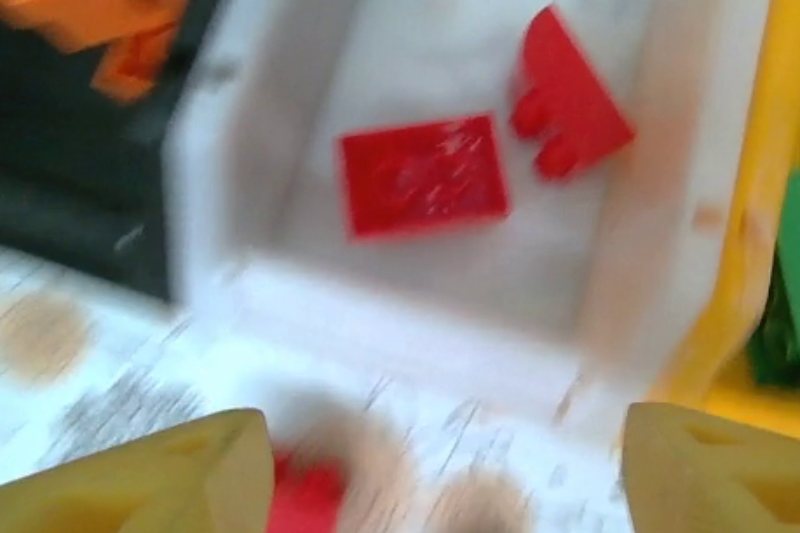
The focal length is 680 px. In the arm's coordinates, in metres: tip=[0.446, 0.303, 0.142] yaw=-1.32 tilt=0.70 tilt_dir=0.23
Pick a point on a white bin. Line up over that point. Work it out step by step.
White bin: at (400, 316)
Spot straight below the gripper: (436, 396)
Gap right in the image: about -0.009 m
Gap up in the image: about 0.022 m
Image right, in the arm's axes = (cos(yaw), sin(yaw)) = (cos(-1.32), sin(-1.32)) = (0.248, -0.969)
Image up, in the arm's axes = (-sin(yaw), cos(yaw)) = (0.969, 0.248)
Move = gap right * image right + gap up * image up = -0.009 * (0.248, -0.969) + 0.022 * (0.969, 0.248) = (0.019, 0.014) m
Target = tip + move = (0.446, 0.303) + (0.019, 0.014) = (0.465, 0.317) m
Distance to move = sqrt(0.019^2 + 0.014^2) = 0.024 m
Lined up already (within 0.02 m)? 0.024 >= 0.02, so no
